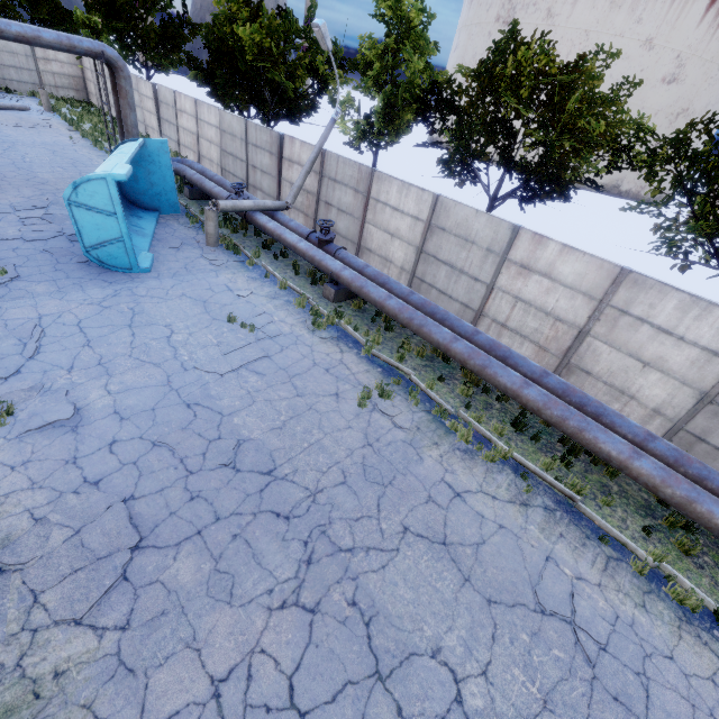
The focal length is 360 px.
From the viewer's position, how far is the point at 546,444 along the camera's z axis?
28.5ft

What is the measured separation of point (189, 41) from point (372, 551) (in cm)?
3896

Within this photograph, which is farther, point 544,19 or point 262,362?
point 544,19

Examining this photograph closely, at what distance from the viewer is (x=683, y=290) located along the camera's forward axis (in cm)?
801

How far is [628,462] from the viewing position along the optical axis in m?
7.06

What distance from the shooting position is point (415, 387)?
9438mm

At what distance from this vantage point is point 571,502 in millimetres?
7406

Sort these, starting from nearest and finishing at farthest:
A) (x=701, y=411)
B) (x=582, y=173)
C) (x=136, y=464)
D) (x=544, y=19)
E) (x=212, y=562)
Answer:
(x=212, y=562) → (x=136, y=464) → (x=701, y=411) → (x=582, y=173) → (x=544, y=19)

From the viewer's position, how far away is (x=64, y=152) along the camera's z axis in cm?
1994

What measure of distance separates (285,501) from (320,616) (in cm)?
180

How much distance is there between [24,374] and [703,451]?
15.1 meters

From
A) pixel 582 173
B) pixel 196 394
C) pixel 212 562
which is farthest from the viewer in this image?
pixel 582 173

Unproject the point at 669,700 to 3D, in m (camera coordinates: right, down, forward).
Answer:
(4.29, 4.72, 4.98)

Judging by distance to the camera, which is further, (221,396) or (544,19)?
(544,19)

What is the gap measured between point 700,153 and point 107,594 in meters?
14.1

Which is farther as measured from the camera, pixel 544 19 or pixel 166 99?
pixel 544 19

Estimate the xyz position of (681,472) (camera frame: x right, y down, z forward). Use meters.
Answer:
(6.50, 2.28, 7.26)

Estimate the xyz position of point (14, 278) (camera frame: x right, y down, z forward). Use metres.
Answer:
(-9.30, -2.19, 9.68)

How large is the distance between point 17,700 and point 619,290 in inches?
489

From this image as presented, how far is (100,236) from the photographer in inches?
407

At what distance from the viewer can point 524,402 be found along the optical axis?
8.25 m

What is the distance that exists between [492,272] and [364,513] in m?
8.18

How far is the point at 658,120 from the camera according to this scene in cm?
5888
